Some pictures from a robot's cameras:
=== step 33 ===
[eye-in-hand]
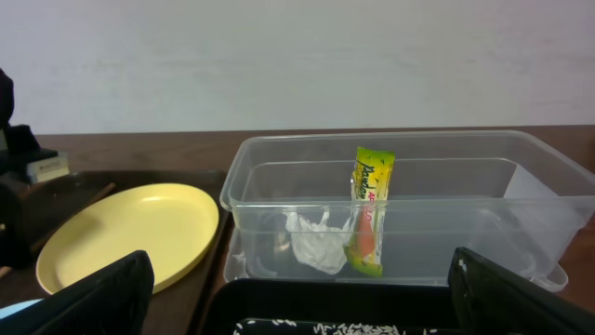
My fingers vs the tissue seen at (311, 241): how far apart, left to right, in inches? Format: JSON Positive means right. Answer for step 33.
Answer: {"right_in": 0.5}
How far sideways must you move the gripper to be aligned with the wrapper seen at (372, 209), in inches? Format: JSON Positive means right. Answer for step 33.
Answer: {"right_in": 2.4}
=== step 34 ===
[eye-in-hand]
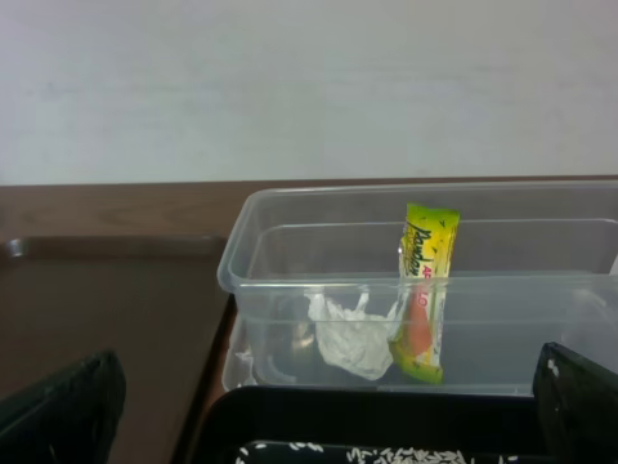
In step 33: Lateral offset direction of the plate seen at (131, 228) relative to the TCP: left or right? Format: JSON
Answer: {"estimate": "left"}
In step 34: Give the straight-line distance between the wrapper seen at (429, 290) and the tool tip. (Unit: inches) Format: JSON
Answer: {"estimate_in": 6.1}
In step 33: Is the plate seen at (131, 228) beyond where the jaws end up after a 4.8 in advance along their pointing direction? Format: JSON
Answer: {"estimate": true}
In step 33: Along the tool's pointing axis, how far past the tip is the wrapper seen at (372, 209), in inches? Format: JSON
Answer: {"estimate_in": 5.1}
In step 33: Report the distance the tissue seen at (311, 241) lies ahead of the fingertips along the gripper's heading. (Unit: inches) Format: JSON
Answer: {"estimate_in": 5.5}
